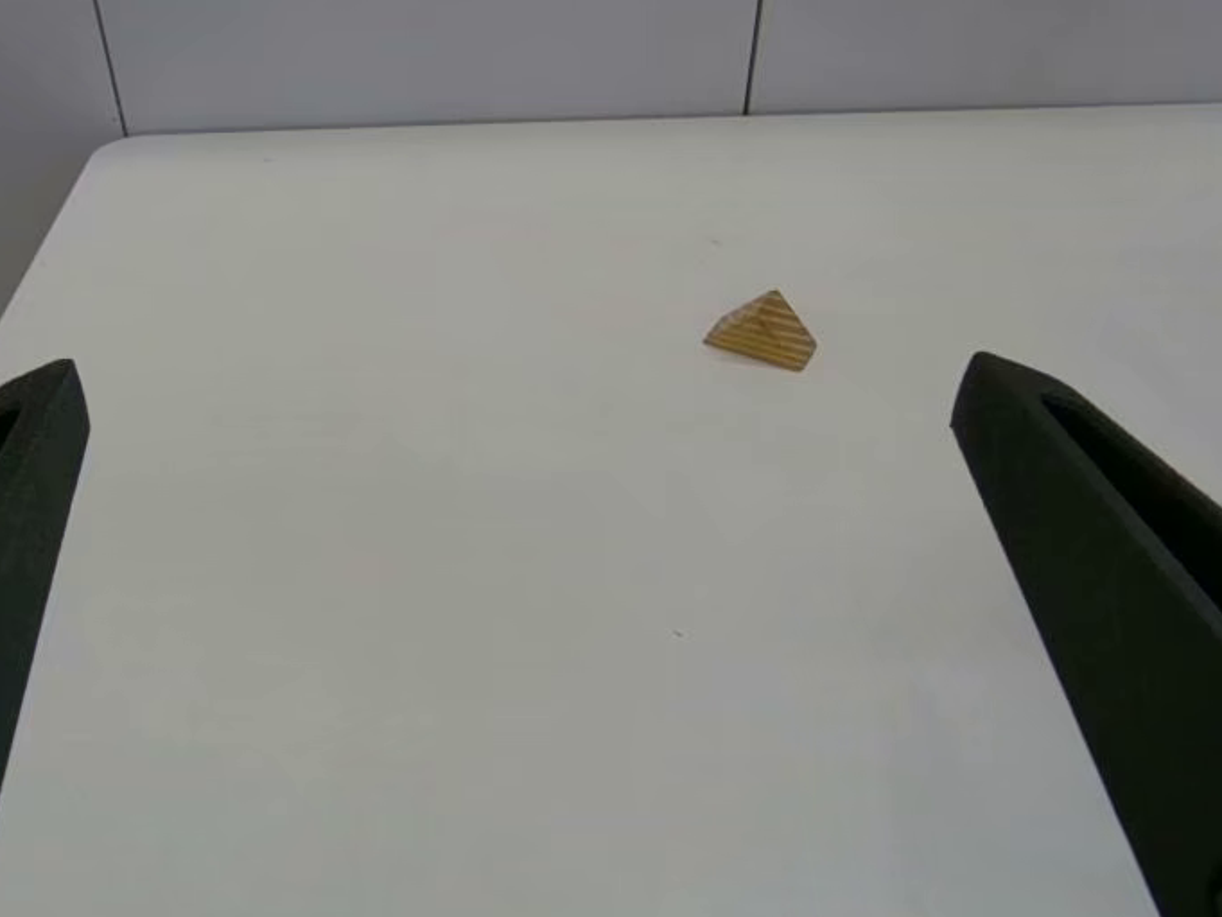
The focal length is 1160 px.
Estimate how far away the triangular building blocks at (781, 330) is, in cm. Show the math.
Actual span ≈ 4.4 cm
Edges: (724, 314), (815, 340)
Span in the image = √((815 − 724)² + (340 − 314)²) = 95 px
Depth = focal length × actual span / span in the image = 1160 × 4.4 / 95 = 53.7 cm
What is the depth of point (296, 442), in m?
0.50
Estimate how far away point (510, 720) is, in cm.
38.7
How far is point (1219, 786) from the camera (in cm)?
8.1
